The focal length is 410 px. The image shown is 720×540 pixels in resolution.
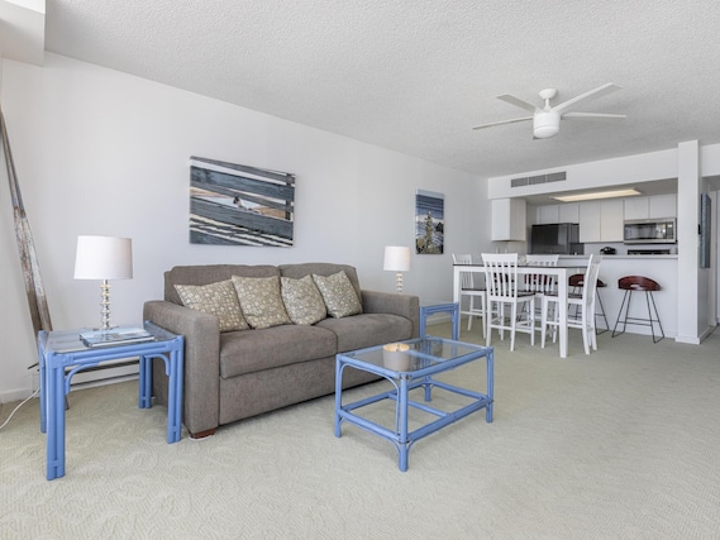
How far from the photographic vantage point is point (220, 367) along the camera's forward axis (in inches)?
90.3

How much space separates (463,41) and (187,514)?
295 cm

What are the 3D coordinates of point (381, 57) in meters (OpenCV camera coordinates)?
(0.16, -1.50, 2.92)

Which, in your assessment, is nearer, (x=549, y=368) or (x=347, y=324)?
(x=347, y=324)

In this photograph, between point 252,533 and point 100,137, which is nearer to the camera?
point 252,533

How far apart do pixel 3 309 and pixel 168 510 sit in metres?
2.16

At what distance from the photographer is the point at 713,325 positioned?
5979 millimetres

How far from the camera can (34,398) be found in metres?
2.87

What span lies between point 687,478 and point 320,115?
12.7 ft

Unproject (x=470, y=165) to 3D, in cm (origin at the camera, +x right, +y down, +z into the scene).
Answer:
(164, -156, 606)

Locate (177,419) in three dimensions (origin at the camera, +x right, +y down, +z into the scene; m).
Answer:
(-0.94, 0.77, 2.19)

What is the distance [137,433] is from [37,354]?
48.9 inches

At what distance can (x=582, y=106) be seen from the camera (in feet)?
12.3

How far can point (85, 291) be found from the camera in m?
3.12

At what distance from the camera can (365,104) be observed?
3.82 m

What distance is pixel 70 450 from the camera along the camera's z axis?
2088mm

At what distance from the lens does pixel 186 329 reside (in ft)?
7.39

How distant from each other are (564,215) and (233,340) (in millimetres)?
7237

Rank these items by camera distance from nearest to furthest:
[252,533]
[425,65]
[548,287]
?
[252,533] → [425,65] → [548,287]

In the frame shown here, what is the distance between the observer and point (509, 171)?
644 cm

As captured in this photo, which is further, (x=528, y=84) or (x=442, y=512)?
(x=528, y=84)

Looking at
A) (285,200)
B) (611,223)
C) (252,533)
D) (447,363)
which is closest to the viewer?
(252,533)

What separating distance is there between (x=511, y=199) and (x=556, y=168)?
883 millimetres
